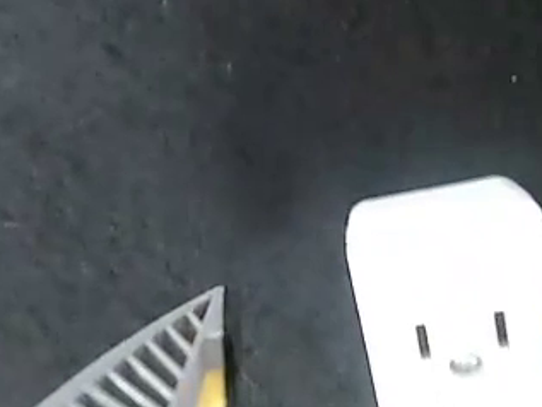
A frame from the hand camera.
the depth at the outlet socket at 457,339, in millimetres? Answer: 115 millimetres
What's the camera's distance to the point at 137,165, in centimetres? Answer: 14.4 centimetres
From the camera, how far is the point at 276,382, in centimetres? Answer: 15.1 centimetres
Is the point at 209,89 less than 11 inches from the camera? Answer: yes
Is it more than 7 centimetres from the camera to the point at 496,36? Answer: yes
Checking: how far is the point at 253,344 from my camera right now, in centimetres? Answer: 15.0 centimetres
